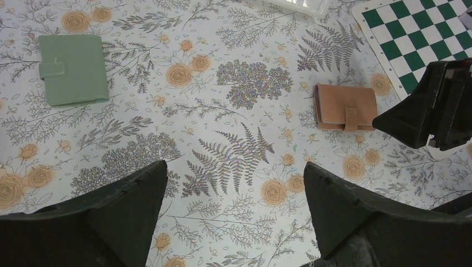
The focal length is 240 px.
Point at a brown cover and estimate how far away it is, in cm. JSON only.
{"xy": [344, 103], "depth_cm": 40.0}
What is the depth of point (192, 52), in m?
0.396
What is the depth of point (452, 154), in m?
0.437
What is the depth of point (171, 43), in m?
0.393
